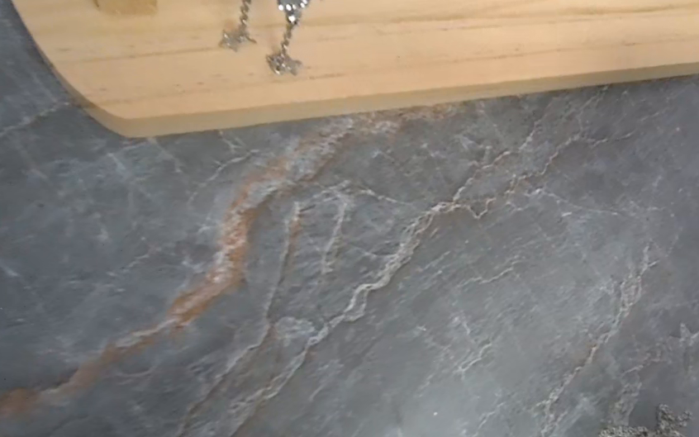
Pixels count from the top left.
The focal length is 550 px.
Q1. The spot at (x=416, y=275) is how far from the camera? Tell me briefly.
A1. Along the camera's viewing axis, the spot at (x=416, y=275) is 0.169m out.

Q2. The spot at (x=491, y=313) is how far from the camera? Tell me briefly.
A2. Along the camera's viewing axis, the spot at (x=491, y=313) is 0.172m out.

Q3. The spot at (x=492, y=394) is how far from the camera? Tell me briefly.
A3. Along the camera's viewing axis, the spot at (x=492, y=394) is 0.166m out.

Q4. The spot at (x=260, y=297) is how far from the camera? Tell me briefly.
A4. Along the camera's viewing axis, the spot at (x=260, y=297) is 0.158m out.

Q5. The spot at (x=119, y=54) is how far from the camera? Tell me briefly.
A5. Along the camera's viewing axis, the spot at (x=119, y=54) is 0.154m out.

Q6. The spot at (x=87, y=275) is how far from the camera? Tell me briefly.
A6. Along the camera's viewing axis, the spot at (x=87, y=275) is 0.151m out.

